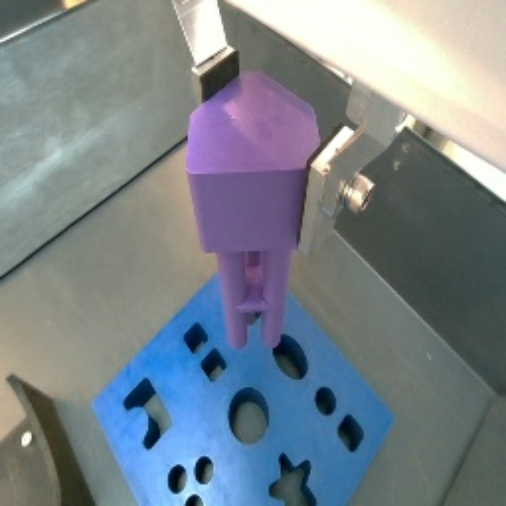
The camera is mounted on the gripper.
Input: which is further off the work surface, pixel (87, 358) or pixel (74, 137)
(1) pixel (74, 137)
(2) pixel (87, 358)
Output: 1
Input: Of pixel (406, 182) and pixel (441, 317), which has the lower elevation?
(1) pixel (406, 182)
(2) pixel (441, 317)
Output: 2
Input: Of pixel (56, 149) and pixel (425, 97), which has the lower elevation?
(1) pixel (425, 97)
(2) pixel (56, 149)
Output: 2
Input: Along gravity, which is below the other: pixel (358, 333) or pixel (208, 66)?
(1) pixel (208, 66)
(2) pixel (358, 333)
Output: 2
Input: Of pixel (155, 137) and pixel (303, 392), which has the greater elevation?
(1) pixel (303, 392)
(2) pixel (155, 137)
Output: 1
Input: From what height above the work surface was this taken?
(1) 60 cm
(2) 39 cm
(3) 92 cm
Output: 2
